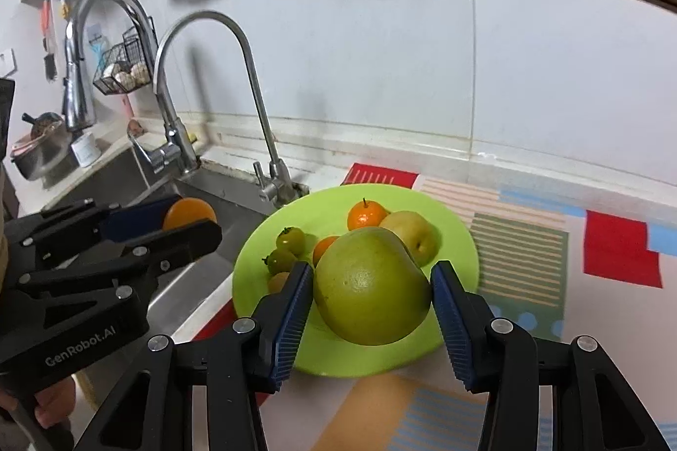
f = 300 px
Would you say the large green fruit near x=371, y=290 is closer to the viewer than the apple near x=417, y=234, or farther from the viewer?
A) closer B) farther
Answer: A) closer
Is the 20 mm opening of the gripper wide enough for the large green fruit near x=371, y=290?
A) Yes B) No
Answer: B) No
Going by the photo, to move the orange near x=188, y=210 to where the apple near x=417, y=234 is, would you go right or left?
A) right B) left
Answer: A) right
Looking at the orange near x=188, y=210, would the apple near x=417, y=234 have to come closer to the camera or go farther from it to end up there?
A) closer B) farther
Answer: A) closer
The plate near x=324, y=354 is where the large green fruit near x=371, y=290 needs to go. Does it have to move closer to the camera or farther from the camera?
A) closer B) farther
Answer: B) farther
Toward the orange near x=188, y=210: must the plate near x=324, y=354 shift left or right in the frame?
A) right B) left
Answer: B) left
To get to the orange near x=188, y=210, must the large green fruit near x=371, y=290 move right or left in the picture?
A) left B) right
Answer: A) left
